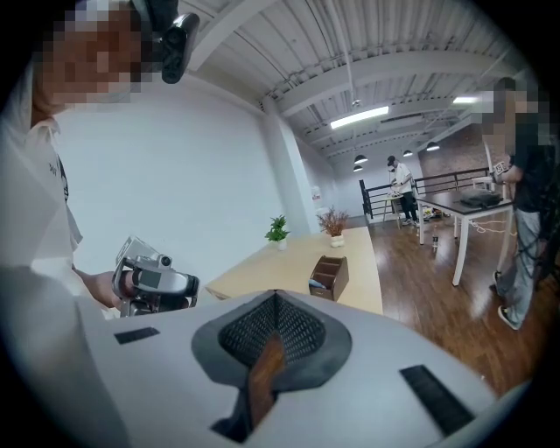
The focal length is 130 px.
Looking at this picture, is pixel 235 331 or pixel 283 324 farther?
pixel 283 324

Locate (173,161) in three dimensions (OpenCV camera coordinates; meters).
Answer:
(-0.754, -0.426, 0.727)

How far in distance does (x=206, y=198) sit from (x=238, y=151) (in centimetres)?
60.0

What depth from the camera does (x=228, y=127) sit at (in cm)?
110.9

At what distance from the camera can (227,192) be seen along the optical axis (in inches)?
41.29

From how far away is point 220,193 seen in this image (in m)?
0.997

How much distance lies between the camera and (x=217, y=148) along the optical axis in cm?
100.2

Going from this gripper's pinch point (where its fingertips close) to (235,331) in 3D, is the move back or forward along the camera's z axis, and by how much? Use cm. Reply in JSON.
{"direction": "back", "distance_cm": 4.4}

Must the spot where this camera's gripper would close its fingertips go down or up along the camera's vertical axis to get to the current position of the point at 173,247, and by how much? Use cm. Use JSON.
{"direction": "down", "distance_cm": 10.4}

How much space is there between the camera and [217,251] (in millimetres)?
917

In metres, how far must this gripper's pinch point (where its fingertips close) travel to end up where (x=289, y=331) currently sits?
0.040

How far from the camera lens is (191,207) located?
81.1 centimetres

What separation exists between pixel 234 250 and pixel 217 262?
0.175 m

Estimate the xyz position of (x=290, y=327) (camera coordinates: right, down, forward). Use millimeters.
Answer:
(7, 78, 83)

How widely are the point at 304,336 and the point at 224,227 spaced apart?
3.365 feet

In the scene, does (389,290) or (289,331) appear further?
(389,290)

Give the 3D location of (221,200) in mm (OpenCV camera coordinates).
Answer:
(-475, -170, 996)

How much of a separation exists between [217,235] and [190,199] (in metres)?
0.330

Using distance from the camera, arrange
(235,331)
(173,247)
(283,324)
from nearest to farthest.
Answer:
(235,331) < (283,324) < (173,247)

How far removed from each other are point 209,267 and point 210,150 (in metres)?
0.936

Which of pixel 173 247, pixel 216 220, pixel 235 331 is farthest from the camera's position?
pixel 216 220

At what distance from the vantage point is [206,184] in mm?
912

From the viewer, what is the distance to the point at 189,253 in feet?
2.501

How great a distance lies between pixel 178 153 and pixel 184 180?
0.218 m

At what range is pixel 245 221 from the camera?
115.4 centimetres

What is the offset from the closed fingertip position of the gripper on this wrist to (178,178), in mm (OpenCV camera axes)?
(-703, -351, 645)

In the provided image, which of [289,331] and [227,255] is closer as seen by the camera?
[289,331]
